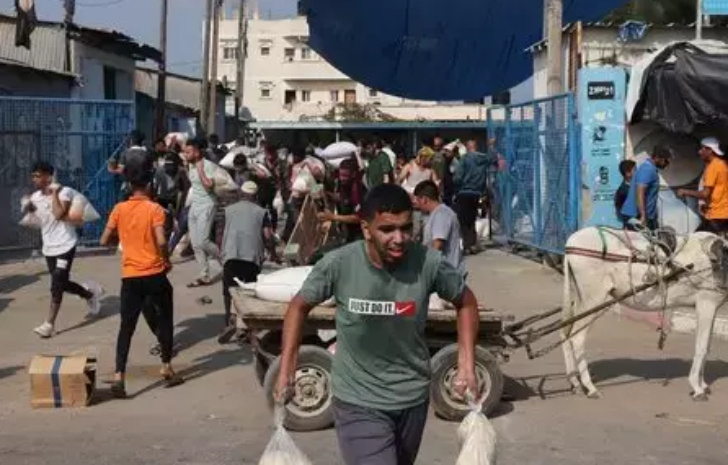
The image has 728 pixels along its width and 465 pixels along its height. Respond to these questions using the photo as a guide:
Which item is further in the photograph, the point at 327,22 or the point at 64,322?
the point at 327,22

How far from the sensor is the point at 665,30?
1579cm

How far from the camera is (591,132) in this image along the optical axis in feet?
46.7

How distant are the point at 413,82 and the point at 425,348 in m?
19.4

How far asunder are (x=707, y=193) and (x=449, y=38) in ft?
33.8

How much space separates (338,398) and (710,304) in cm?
509

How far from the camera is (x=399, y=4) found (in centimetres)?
2101

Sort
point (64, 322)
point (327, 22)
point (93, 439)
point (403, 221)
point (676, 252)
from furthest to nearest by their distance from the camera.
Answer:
point (327, 22), point (64, 322), point (676, 252), point (93, 439), point (403, 221)

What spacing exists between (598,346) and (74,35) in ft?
58.9

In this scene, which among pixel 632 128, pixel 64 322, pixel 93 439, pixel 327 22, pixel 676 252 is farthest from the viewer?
pixel 327 22

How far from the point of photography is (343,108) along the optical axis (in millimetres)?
63228

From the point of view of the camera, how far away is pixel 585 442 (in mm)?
7216

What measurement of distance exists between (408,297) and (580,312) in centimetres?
481

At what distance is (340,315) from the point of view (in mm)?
4295

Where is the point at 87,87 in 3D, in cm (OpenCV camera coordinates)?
(-654, -343, 2615)

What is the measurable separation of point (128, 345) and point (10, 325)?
3699 millimetres

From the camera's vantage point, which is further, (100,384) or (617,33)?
(617,33)

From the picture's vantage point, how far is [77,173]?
17220 millimetres

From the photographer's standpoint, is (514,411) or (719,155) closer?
(514,411)

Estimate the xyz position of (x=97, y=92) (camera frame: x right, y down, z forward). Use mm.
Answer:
(-6501, -3418, 26929)

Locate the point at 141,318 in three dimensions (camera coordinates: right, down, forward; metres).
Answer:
(-2.44, 0.95, 12.06)

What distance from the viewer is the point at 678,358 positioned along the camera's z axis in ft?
33.7

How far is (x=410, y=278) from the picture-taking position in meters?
4.23
